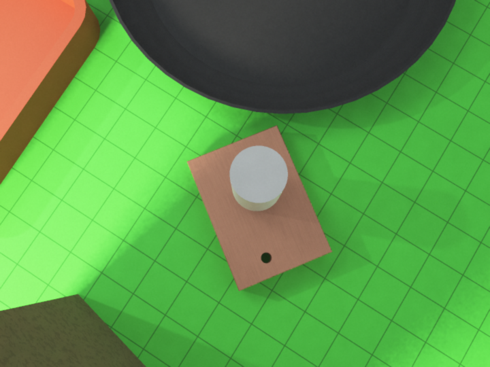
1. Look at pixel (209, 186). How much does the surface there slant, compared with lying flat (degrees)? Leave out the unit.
0
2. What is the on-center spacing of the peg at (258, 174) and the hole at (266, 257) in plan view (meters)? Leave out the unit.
0.05
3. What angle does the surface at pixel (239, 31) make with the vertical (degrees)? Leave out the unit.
90
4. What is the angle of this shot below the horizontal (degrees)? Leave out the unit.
81
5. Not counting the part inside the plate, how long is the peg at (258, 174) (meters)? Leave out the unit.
0.05
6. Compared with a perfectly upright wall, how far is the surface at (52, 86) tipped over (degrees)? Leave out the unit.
0
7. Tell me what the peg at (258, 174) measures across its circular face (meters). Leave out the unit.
0.03
